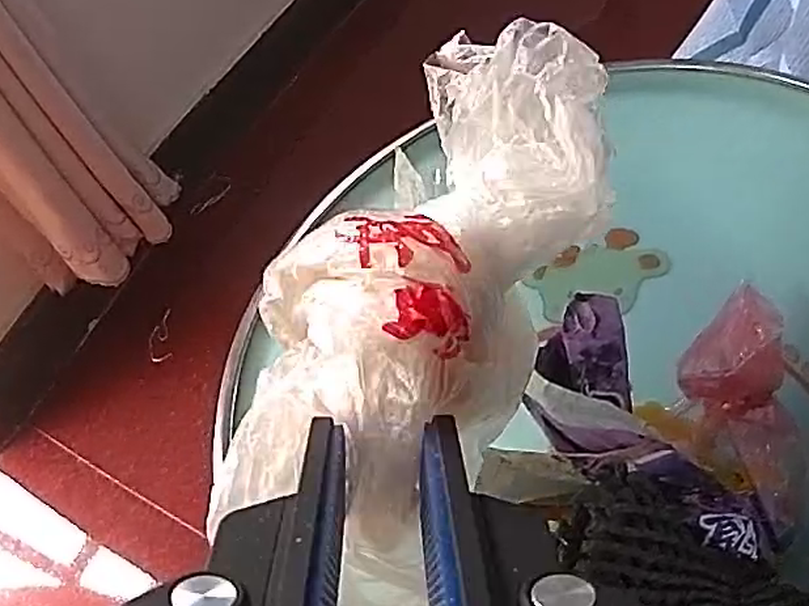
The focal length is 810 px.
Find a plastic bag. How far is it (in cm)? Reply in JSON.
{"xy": [394, 320], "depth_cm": 12.0}
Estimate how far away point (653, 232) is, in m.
0.296
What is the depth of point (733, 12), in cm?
41.8
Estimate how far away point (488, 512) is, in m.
0.095
